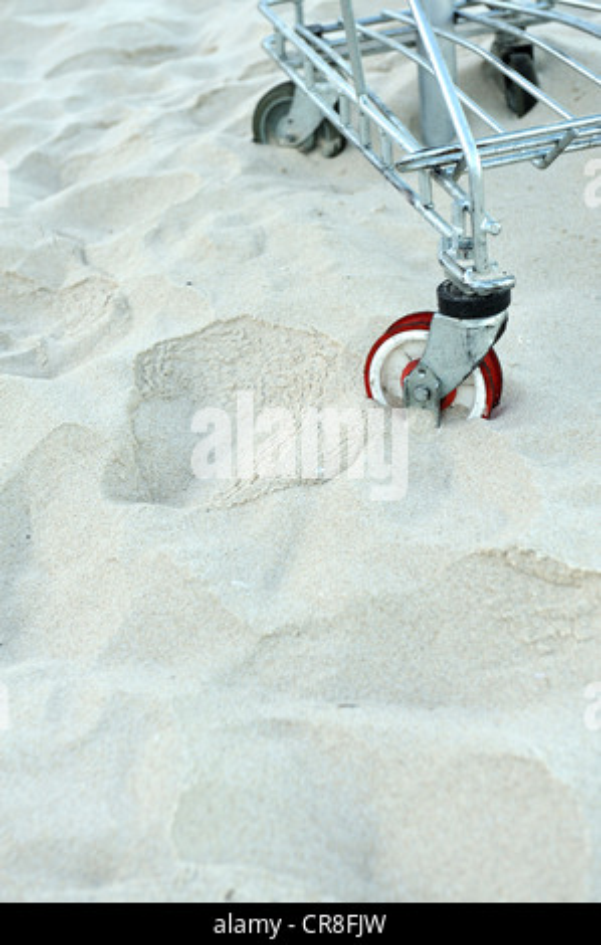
Does pixel <129, 692> lie farther from the camera than the caster wheel at <409, 356>? -> nope
what depth is the wheel fork at <455, 346> at -> around 4.1 ft
I want to know how far the grey cart wheel at <282, 135> is from the camera. -> around 6.2 ft
Pixel <549, 676> closer than pixel <242, 364>? -> yep
From the camera, how far is pixel <105, 157>? -> around 6.4 ft
Between the wheel fork at <455, 346> and the caster wheel at <409, 356>, what's the distance? -> around 0.2 ft
What distance is there between the grey cart wheel at <282, 135> and pixel <129, 692>? -> around 3.3 ft
What is the Euclidean distance between pixel <105, 157> and pixel <242, 364>? -> around 2.0 ft
